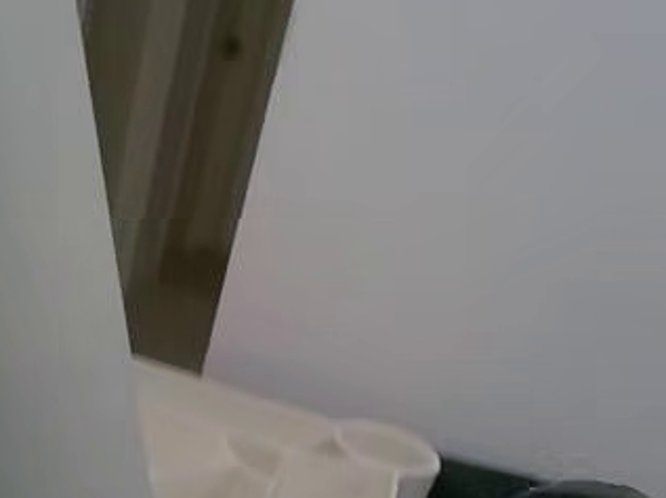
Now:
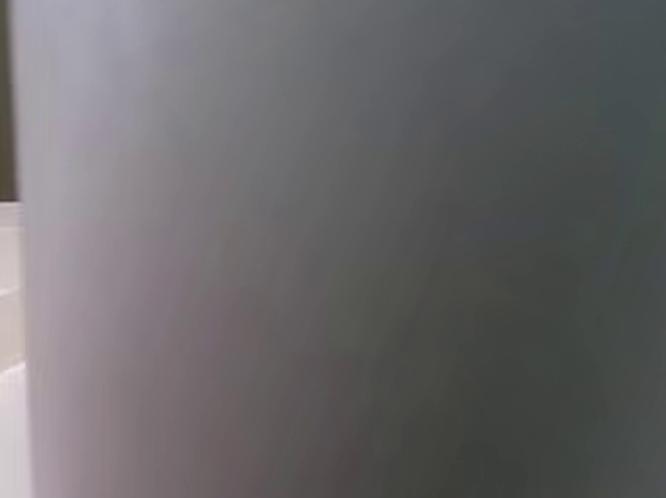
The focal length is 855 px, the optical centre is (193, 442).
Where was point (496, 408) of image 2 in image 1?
out of view
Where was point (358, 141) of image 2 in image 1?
out of view
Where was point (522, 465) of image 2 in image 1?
out of view
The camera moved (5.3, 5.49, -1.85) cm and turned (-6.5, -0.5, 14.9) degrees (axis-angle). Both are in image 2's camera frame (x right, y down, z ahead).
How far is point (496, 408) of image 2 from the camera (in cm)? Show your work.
In image 1: out of view, so can't triangulate
Depth by eye ≈ 4.7 cm
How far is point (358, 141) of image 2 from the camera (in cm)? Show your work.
In image 1: out of view, so can't triangulate
Depth by eye ≈ 4.3 cm
